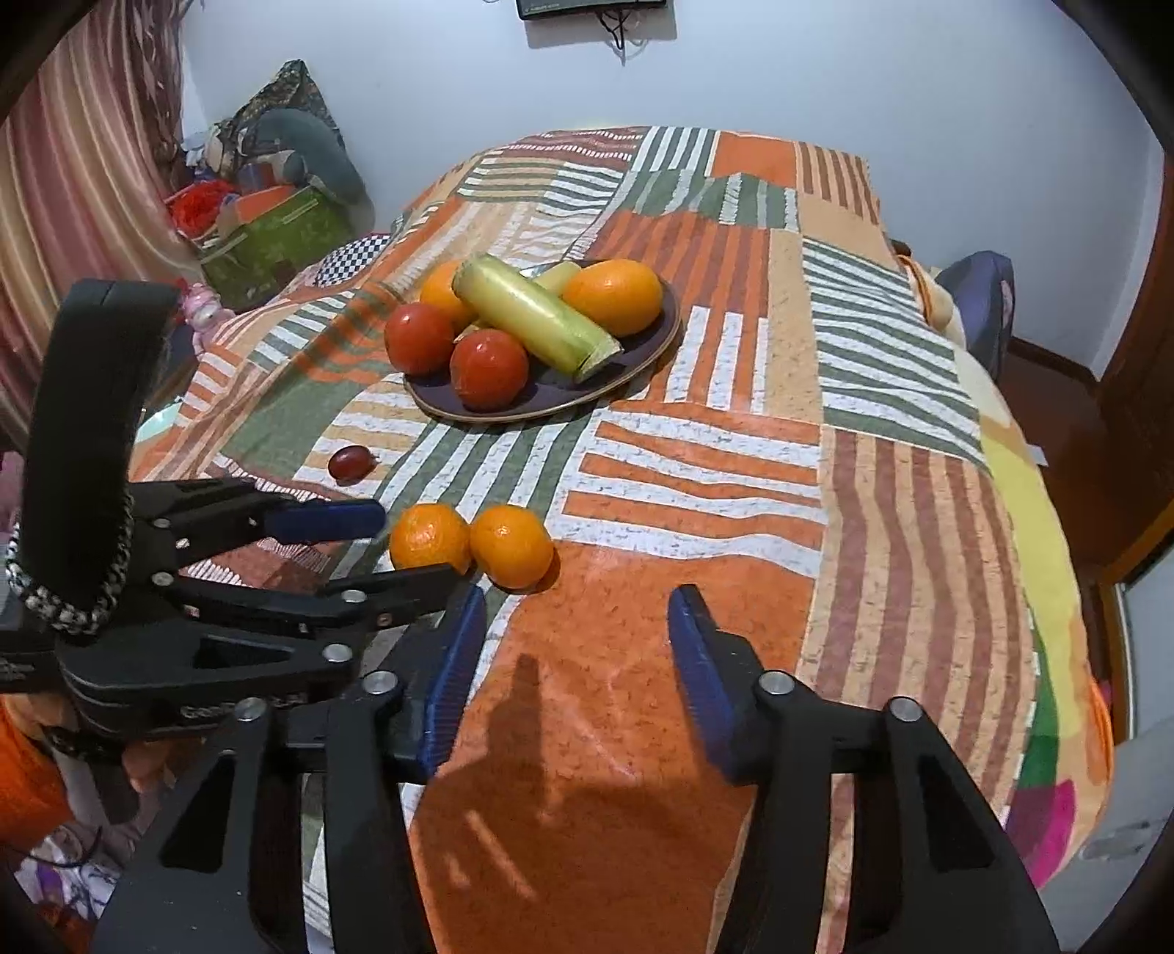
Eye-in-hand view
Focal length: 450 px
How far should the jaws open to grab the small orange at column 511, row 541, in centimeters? Somewhere near 3.5 cm.
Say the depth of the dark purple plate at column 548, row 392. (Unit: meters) It's 0.265 m away.
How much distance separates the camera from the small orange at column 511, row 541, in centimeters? The camera is 16.9 cm from the small orange at column 511, row 541.
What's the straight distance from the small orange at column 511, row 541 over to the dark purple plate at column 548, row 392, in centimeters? Approximately 12.4 cm.
